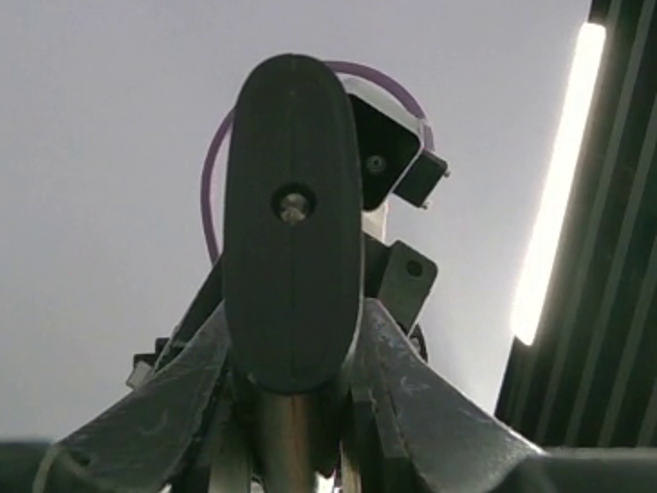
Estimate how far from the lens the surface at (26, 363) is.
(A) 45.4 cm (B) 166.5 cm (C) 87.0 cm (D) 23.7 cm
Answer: (C) 87.0 cm
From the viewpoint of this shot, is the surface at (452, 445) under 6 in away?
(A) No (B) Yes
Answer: (B) Yes
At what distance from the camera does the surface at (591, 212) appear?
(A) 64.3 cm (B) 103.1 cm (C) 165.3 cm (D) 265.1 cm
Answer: (D) 265.1 cm
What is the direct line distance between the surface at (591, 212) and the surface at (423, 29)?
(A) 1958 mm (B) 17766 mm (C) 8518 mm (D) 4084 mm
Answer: (A) 1958 mm
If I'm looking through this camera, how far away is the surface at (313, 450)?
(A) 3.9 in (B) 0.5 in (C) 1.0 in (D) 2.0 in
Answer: (A) 3.9 in
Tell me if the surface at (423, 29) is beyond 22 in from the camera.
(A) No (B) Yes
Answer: (B) Yes
